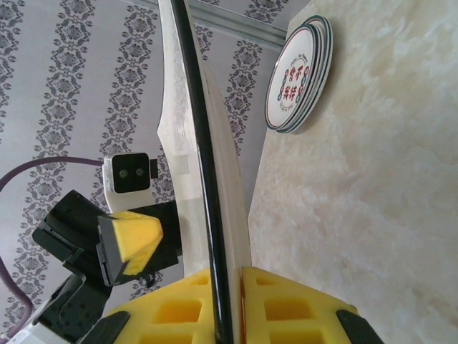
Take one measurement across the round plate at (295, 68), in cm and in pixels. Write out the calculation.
Physical size ≈ 17.5 cm
Edges: (275, 128), (309, 25)
Size in pixels = √((309 - 275)² + (128 - 25)²) = 108 px
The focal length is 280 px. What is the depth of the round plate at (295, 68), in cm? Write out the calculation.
Depth = focal length · physical size / size in pixels = 280 · 17.5 / 108 = 45.4 cm
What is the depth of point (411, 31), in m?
0.29
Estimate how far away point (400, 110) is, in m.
0.29
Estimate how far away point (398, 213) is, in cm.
26.7
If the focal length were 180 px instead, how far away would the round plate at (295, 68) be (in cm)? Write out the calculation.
Depth = focal length · physical size / size in pixels = 180 · 17.5 / 108 = 29.2 cm
